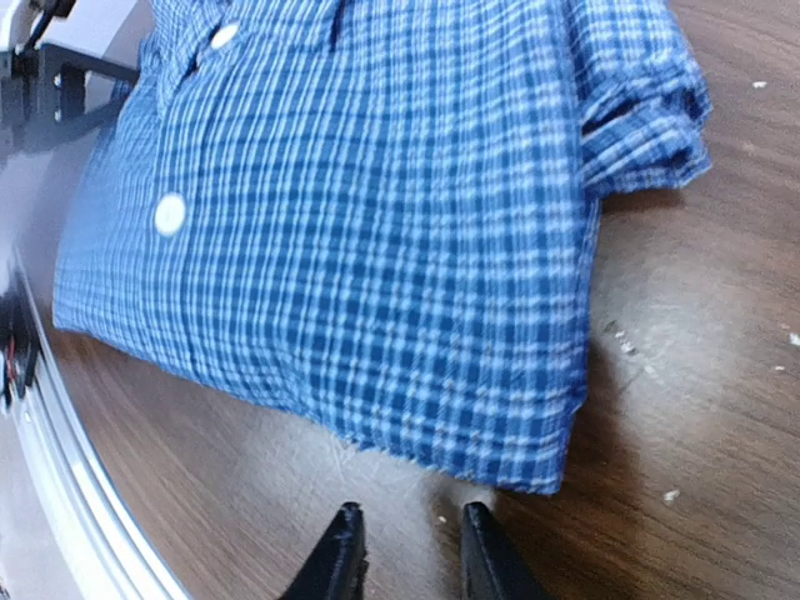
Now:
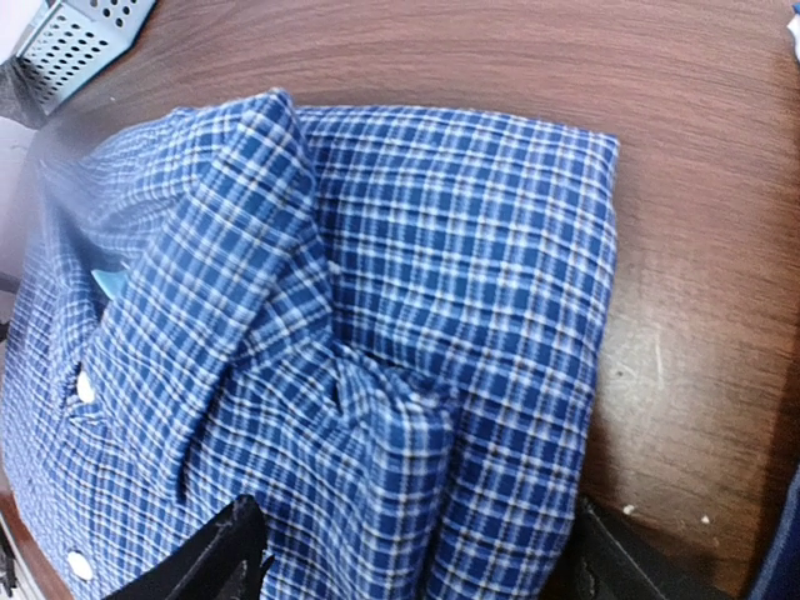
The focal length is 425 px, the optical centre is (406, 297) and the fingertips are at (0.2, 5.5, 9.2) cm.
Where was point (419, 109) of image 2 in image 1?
out of view
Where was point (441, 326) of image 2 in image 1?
out of view
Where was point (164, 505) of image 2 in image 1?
[313, 53]
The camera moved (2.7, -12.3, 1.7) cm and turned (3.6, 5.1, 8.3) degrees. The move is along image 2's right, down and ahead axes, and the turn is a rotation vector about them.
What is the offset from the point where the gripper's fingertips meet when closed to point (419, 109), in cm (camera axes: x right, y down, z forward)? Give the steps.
Same point in image 1: out of view, so can't triangulate
Estimated depth ≈ 10.9 cm
Right of the camera ≈ 0.4 cm
Down from the camera ≈ -5.2 cm
From the fingertips = (right, down, depth) − fingertips = (0.4, -5.2, 10.9) − (0.2, 5.5, 9.2) = (0.2, -10.7, 1.7) cm
Between the fingers? no
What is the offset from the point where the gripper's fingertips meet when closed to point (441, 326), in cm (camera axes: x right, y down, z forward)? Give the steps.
Same point in image 1: out of view, so can't triangulate
Estimated depth ≈ 8.9 cm
Right of the camera = (x − centre x) × depth / focal length = (441 − 406) × 8.9 / 425 = 0.7 cm
Down from the camera = (y − centre y) × depth / focal length = (326 − 297) × 8.9 / 425 = 0.6 cm
From the fingertips = (right, down, depth) − fingertips = (0.7, 0.6, 8.9) − (0.2, 5.5, 9.2) = (0.5, -4.9, -0.3) cm
Between the fingers? no
